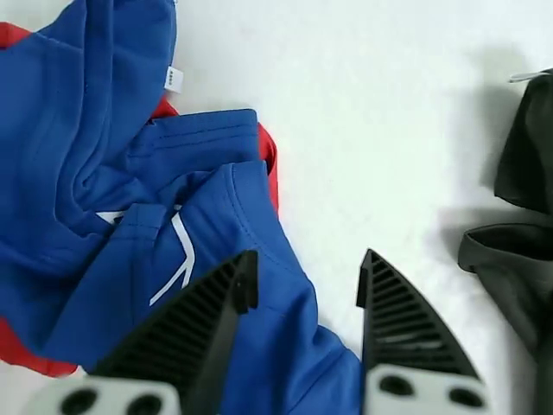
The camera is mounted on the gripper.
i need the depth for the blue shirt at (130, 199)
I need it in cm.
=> ~19.7 centimetres
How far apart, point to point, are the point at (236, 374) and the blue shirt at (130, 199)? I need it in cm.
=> ~10.8 centimetres
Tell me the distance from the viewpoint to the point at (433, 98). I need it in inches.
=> ~8.5 inches
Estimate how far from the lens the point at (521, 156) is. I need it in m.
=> ~0.205 metres
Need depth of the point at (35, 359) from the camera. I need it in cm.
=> ~21.5 centimetres
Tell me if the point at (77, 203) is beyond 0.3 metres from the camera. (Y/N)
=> N
